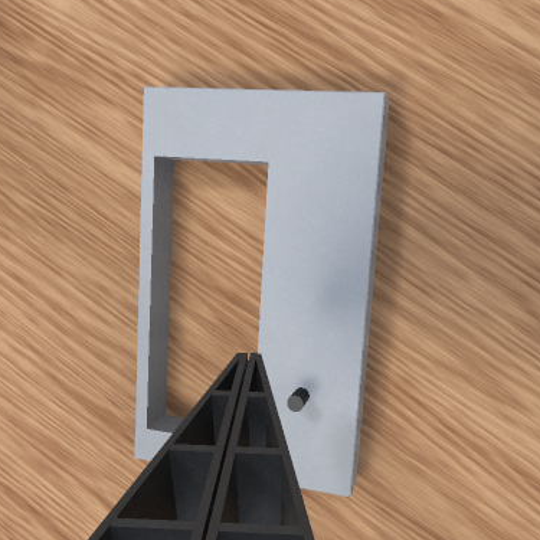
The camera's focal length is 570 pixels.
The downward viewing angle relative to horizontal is 72°.
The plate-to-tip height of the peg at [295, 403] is 10 mm.
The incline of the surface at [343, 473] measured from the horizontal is 1°.
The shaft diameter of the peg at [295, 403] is 6 mm.
